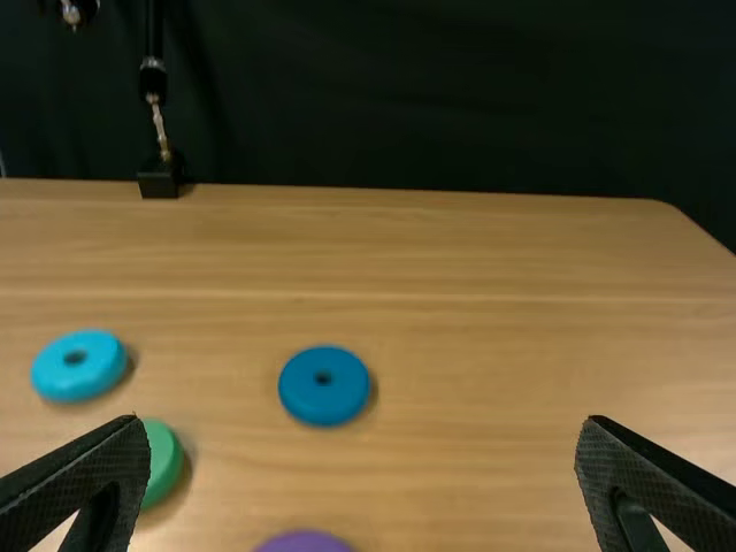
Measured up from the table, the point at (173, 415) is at 0.0 centimeters.
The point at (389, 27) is 18.8 centimeters above the table.
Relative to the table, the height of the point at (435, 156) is 2.1 centimeters.
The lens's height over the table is 27.5 centimeters.
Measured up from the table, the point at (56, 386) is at 1.8 centimeters.
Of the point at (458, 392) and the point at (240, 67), the point at (240, 67) is higher.
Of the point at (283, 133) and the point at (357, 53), the point at (357, 53) is higher.
